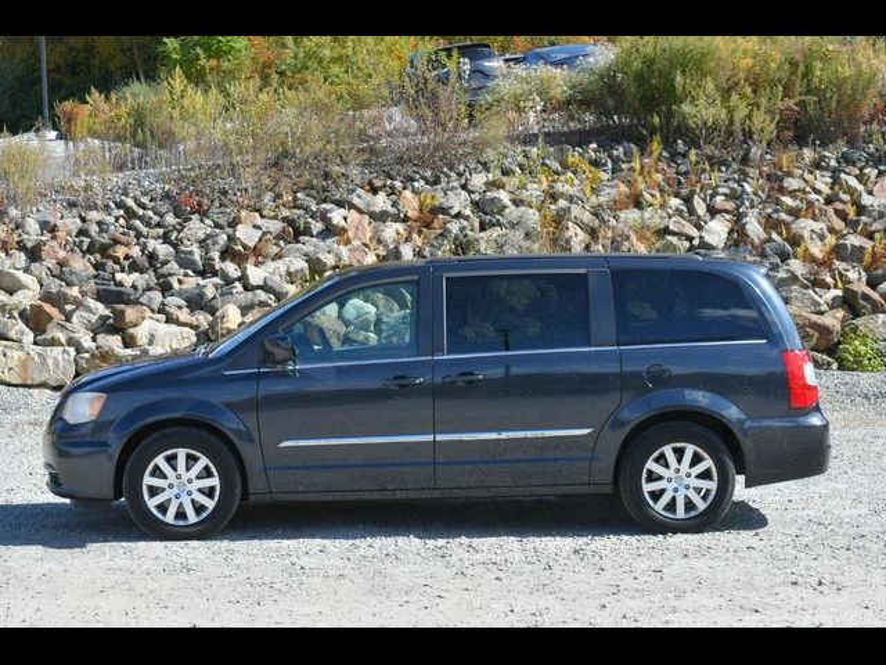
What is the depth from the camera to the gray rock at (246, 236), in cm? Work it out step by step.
Edges: (234, 229), (258, 242)
True span across the line of sight ≈ 31.2 cm
Apparent span = √((258 − 234)² + (242 − 229)²) = 27 px
Focal length ≈ 1510 px
Distance from the camera = focal length × true span / apparent span = 1510 × 31.2 / 27 = 1744.9 cm
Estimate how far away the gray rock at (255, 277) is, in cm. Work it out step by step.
Edges: (251, 264), (251, 289)
True span across the line of sight ≈ 27.4 cm
Apparent span = 289 − 264 = 25 px
Distance from the camera = focal length × true span / apparent span = 1510 × 27.4 / 25 = 1655.0 cm
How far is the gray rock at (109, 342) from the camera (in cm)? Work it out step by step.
Edges: (95, 340), (123, 341)
True span across the line of sight ≈ 27.7 cm
Apparent span = √((123 − 95)² + (341 − 340)²) = 28 px
Distance from the camera = focal length × true span / apparent span = 1510 × 27.7 / 28 = 1493.8 cm
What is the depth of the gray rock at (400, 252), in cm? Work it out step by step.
Edges: (386, 254), (414, 254)
True span across the line of sight ≈ 31.4 cm
Apparent span = 414 − 386 = 28 px
Distance from the camera = focal length × true span / apparent span = 1510 × 31.4 / 28 = 1693.4 cm
